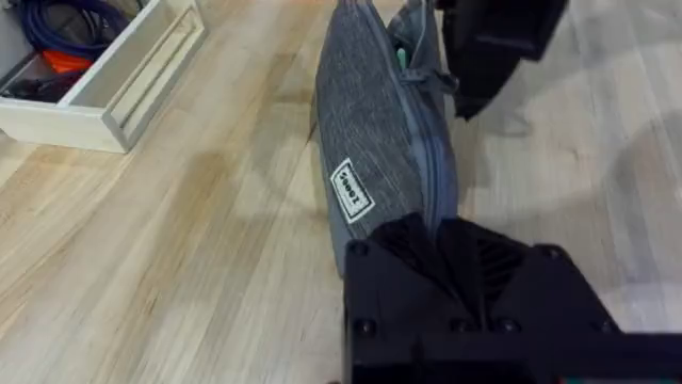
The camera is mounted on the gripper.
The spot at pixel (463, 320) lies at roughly 0.11 meters from the camera.
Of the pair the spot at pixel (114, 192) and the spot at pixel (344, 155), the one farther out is the spot at pixel (114, 192).
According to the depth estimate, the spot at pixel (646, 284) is 0.24 meters from the camera.
